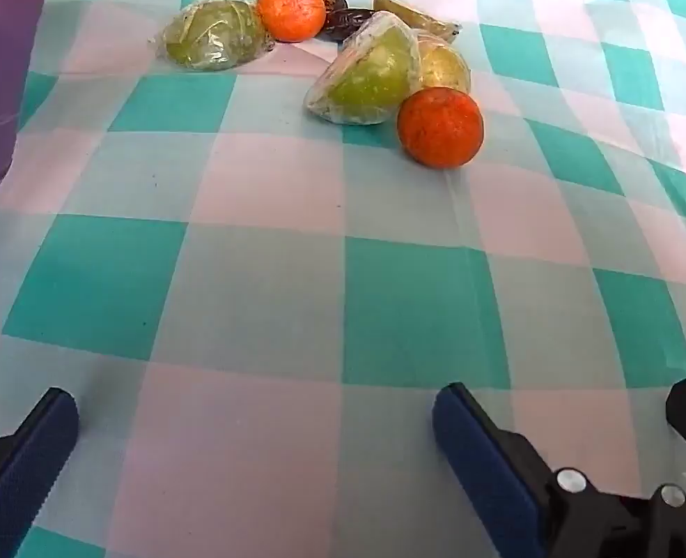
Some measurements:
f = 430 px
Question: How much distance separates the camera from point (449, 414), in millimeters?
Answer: 108mm.

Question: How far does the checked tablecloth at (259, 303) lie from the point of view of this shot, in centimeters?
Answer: 13.4cm.

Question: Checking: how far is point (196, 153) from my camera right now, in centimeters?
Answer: 17.2cm.

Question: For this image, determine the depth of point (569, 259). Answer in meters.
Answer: 0.169m.

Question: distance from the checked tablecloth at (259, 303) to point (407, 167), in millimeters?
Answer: 94mm.

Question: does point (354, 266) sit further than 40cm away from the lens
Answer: No.

